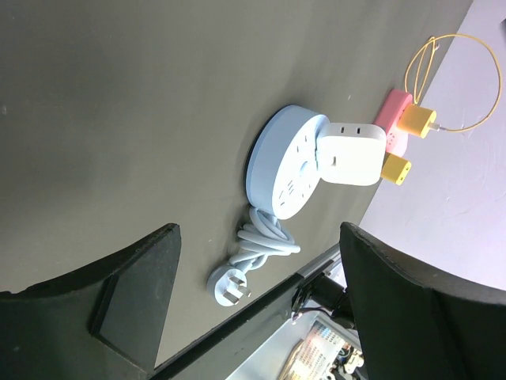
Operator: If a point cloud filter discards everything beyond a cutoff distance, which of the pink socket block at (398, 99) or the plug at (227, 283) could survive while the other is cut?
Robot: the plug
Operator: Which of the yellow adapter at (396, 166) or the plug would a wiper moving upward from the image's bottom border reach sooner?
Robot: the plug
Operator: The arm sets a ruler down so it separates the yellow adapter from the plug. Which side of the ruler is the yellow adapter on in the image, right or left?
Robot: right
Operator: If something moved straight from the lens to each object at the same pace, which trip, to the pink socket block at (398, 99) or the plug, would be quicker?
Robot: the plug
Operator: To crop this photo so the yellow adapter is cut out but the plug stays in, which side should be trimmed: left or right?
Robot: right
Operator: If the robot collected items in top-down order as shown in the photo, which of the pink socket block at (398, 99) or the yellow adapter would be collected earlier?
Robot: the pink socket block
